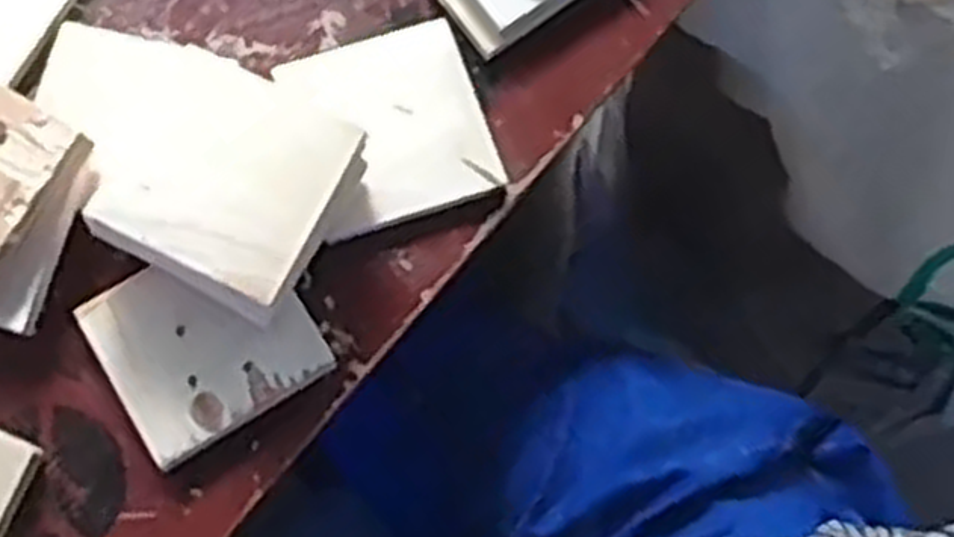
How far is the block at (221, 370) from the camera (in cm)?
55.0
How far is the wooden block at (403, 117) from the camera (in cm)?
58.5
